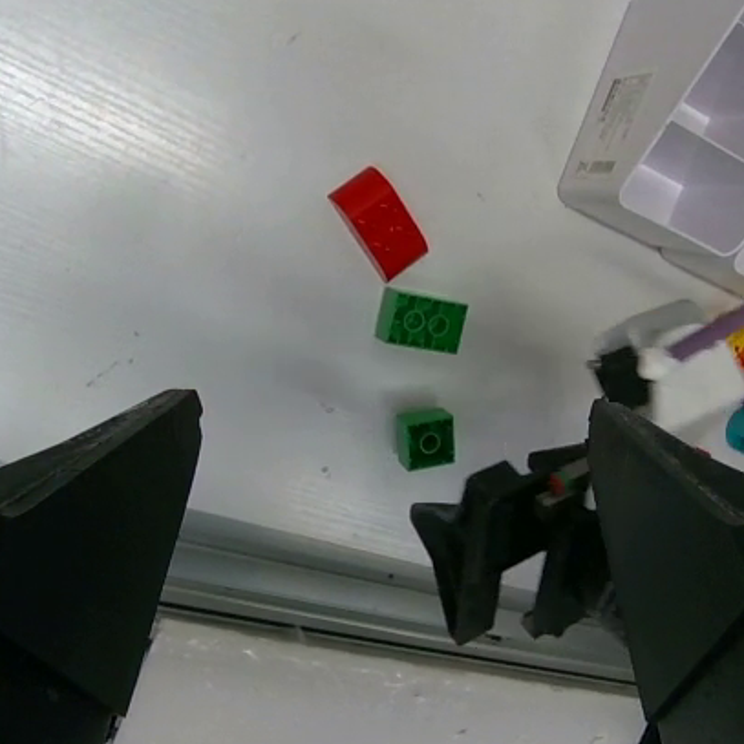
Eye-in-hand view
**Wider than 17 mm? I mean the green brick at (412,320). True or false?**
True.

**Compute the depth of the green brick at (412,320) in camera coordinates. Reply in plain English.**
Looking through the camera, the green brick at (412,320) is about 425 mm away.

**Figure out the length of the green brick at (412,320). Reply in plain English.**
The longest measurement of the green brick at (412,320) is around 51 mm.

